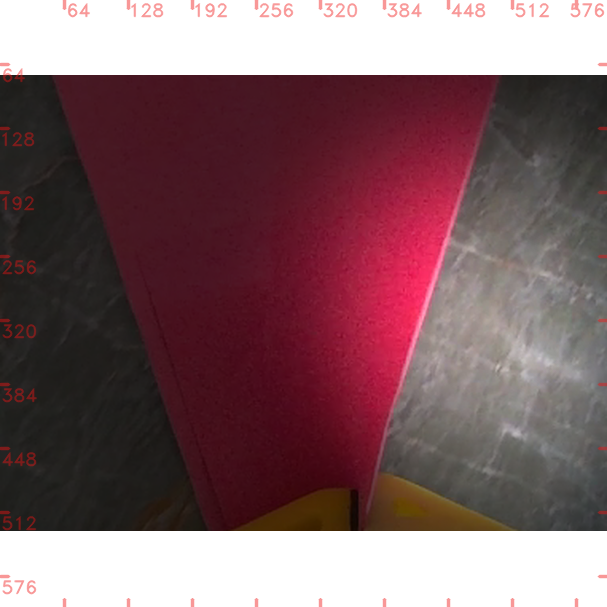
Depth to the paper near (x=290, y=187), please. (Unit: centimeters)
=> 10.0
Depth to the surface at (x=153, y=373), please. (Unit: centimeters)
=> 9.5
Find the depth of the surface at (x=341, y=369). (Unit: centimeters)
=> 9.7
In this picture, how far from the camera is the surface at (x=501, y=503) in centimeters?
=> 10.0
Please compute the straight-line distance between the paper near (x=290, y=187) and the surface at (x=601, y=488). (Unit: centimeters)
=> 7.3
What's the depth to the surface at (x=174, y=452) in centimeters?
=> 9.4
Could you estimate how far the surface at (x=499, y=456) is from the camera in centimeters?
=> 10.1
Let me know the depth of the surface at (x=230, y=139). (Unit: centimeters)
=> 9.9
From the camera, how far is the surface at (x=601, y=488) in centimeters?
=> 10.3
